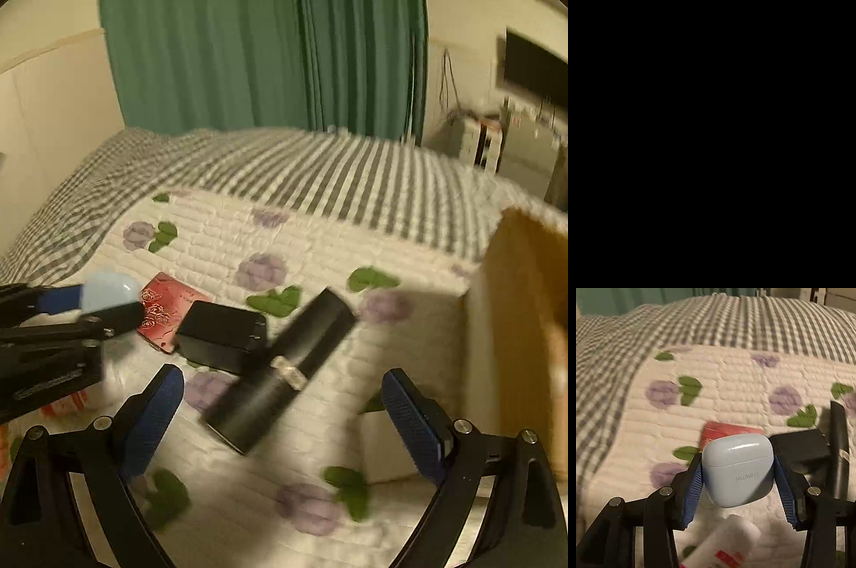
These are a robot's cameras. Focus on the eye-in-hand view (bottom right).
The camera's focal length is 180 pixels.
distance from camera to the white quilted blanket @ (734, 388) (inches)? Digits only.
9.3
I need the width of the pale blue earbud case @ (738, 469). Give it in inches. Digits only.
1.8
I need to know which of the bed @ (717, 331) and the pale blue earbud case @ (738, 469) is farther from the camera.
bed
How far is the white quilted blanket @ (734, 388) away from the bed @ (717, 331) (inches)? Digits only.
5.1
